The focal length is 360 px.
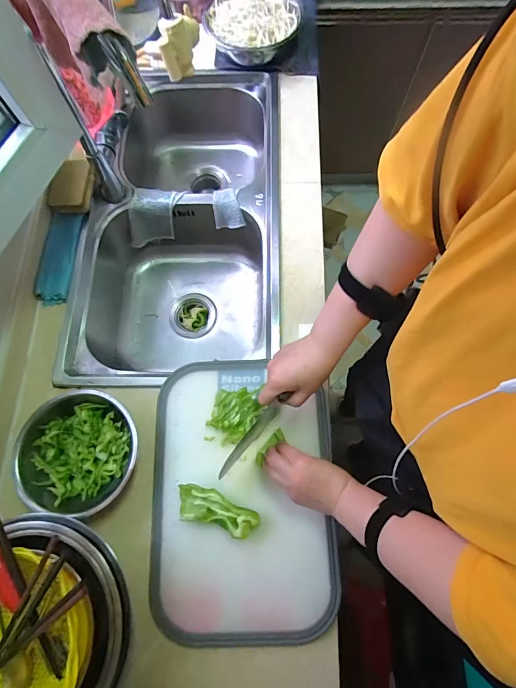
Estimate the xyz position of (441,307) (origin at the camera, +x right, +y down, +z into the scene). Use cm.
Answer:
(15.4, -3.1, 30.6)

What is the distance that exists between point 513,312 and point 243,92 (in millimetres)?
845

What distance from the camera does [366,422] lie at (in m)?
0.498

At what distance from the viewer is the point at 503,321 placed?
0.840ft

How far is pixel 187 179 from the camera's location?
97.4 cm

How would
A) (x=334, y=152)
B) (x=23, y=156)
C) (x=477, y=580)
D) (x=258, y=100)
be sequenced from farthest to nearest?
(x=334, y=152)
(x=258, y=100)
(x=23, y=156)
(x=477, y=580)

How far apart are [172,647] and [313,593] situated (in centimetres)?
21.1

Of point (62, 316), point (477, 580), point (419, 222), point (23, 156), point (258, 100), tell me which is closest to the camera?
point (477, 580)

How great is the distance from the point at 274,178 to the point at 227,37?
33.6 cm

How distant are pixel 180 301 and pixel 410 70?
1.028 metres

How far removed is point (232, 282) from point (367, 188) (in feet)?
3.450

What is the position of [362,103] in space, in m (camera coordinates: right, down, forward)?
(0.355, -0.821, 1.242)

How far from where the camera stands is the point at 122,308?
2.733ft

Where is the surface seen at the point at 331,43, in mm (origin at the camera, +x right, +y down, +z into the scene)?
(207, -845, 1025)

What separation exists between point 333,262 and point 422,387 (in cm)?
124.2

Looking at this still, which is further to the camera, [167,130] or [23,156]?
[167,130]

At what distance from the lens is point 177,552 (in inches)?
20.68

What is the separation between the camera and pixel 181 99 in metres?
0.855

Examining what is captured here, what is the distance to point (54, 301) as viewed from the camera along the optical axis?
2.203ft

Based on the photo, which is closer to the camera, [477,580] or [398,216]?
[477,580]

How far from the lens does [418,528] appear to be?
1.241ft

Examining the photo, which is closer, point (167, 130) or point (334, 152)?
point (167, 130)

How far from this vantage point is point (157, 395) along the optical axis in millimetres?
613
